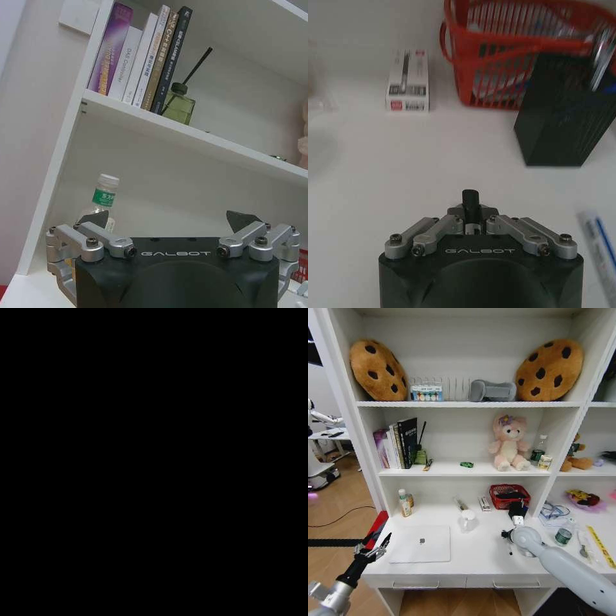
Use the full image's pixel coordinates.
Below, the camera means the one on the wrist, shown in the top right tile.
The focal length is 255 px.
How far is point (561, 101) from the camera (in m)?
0.237
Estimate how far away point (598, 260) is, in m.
0.225
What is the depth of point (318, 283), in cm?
19.1
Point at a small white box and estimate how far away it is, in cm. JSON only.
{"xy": [407, 81], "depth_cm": 34.9}
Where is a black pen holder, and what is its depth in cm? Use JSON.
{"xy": [573, 120], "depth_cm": 25.3}
